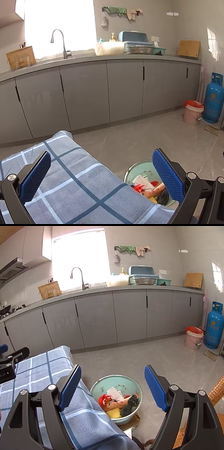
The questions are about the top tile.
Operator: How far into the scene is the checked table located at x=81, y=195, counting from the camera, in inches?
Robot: 9.8 in
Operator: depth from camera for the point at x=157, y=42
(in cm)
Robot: 176.1 cm
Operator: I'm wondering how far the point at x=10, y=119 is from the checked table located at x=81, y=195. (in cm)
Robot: 115.0 cm
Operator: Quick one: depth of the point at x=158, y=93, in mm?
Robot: 1444 mm
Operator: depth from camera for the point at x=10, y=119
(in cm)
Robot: 92.5 cm
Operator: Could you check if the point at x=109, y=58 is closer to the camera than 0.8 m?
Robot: No
